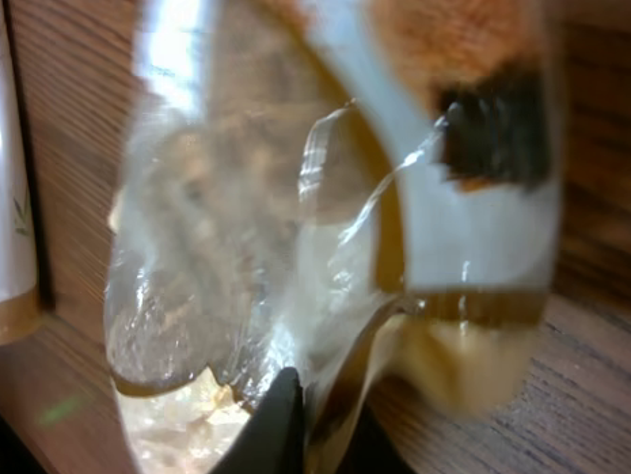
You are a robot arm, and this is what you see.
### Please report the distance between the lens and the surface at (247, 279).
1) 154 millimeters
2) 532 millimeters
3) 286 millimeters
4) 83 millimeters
1

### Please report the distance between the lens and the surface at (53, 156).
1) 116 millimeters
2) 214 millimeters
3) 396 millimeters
2

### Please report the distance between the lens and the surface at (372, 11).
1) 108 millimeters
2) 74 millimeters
1

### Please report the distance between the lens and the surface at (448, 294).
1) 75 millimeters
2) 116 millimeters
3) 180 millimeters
2

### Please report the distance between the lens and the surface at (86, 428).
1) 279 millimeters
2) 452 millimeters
1

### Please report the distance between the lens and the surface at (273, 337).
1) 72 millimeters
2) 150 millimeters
2

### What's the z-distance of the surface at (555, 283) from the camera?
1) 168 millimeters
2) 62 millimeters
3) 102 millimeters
3

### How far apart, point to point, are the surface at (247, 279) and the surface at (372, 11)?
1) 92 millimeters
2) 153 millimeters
1

